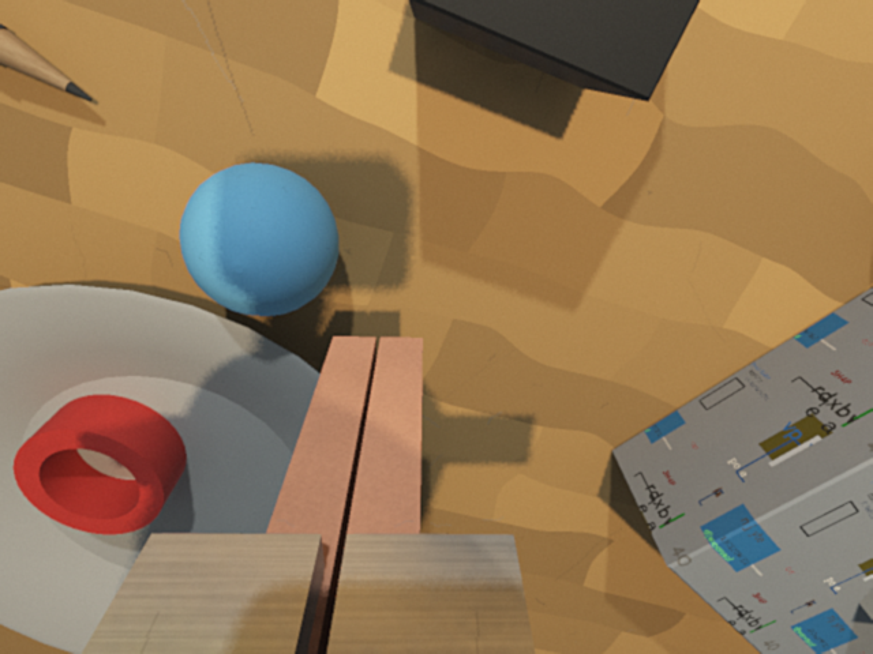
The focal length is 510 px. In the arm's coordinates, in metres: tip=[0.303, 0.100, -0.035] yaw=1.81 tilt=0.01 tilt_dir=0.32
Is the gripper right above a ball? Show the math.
Ball: pixel (259, 239)
Spot straight below the gripper: (392, 288)
Gap right in the picture ≈ -0.028 m
Gap up in the picture ≈ 0.029 m
Picture right, in the arm's axes = (cos(yaw), sin(yaw)) = (cos(1.81), sin(1.81)) = (-0.237, 0.972)
Picture up, in the arm's axes = (-sin(yaw), cos(yaw)) = (-0.972, -0.237)
Move = gap right * picture right + gap up * picture up = -0.028 * (-0.237, 0.972) + 0.029 * (-0.972, -0.237) = (-0.022, -0.034) m
New position = tip + move = (0.303, 0.100) + (-0.022, -0.034) = (0.281, 0.066) m
Length of the move = sqrt((-0.022)^2 + (-0.034)^2) = 0.040 m
Lined up (within 0.02 m)? 0.040 >= 0.02, so no
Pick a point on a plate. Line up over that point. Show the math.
Plate: pixel (167, 371)
Spot straight below the gripper: (392, 288)
Gap right in the picture ≈ -0.076 m
Gap up in the picture ≈ -0.028 m
Picture right, in the arm's axes = (cos(yaw), sin(yaw)) = (cos(1.81), sin(1.81)) = (-0.237, 0.972)
Picture up, in the arm's axes = (-sin(yaw), cos(yaw)) = (-0.972, -0.237)
Move = gap right * picture right + gap up * picture up = -0.076 * (-0.237, 0.972) + (-0.028) * (-0.972, -0.237) = (0.045, -0.067) m
New position = tip + move = (0.303, 0.100) + (0.045, -0.067) = (0.348, 0.033) m
Length of the move = sqrt(0.045^2 + (-0.067)^2) = 0.081 m
Already lined up (within 0.02 m)? 0.081 >= 0.02, so no
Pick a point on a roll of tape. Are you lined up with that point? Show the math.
Roll of tape: pixel (94, 489)
Spot straight below the gripper: (392, 288)
Gap right in the picture ≈ -0.110 m
Gap up in the picture ≈ -0.076 m
Picture right, in the arm's axes = (cos(yaw), sin(yaw)) = (cos(1.81), sin(1.81)) = (-0.237, 0.972)
Picture up, in the arm's axes = (-sin(yaw), cos(yaw)) = (-0.972, -0.237)
Move = gap right * picture right + gap up * picture up = -0.110 * (-0.237, 0.972) + (-0.076) * (-0.972, -0.237) = (0.100, -0.089) m
New position = tip + move = (0.303, 0.100) + (0.100, -0.089) = (0.403, 0.011) m
Length of the move = sqrt(0.100^2 + (-0.089)^2) = 0.134 m
Lined up (within 0.02 m)? 0.134 >= 0.02, so no
